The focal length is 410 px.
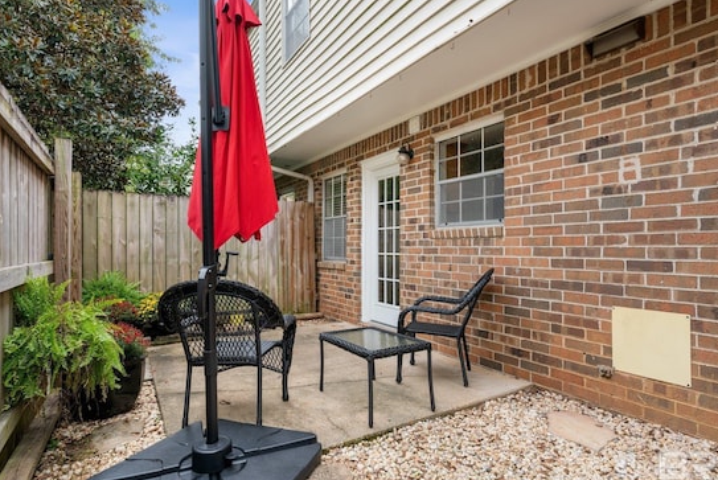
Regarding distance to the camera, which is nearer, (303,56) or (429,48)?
(429,48)

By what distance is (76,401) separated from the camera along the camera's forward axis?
8.07ft

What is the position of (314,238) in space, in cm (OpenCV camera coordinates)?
(-71, -2, 661)

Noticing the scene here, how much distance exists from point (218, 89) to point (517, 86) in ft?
8.40

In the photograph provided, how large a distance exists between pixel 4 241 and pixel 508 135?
11.2 ft

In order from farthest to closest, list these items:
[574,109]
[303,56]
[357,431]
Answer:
[303,56], [574,109], [357,431]

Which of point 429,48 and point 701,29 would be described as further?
point 429,48

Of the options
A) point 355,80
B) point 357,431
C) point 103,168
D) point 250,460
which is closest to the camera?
point 250,460

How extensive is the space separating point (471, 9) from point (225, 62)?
178cm

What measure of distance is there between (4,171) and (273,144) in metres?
4.26

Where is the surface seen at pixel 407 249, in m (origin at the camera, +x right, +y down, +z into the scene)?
(0.55, 0.11, 4.62)

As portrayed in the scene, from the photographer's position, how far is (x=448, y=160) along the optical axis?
420 cm

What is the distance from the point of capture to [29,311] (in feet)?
7.54

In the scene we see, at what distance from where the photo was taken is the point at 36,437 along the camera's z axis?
219cm

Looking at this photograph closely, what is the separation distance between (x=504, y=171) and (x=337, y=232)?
321 cm

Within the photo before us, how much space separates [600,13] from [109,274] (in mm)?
5045

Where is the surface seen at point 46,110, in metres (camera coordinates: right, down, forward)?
(-4.89, -2.03, 6.69)

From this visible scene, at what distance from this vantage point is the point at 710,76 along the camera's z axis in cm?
226

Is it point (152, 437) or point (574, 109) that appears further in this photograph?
point (574, 109)

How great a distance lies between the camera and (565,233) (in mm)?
2975

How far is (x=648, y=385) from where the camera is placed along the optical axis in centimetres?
249

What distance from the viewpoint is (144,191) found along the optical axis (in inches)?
416

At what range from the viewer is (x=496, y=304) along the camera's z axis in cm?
349
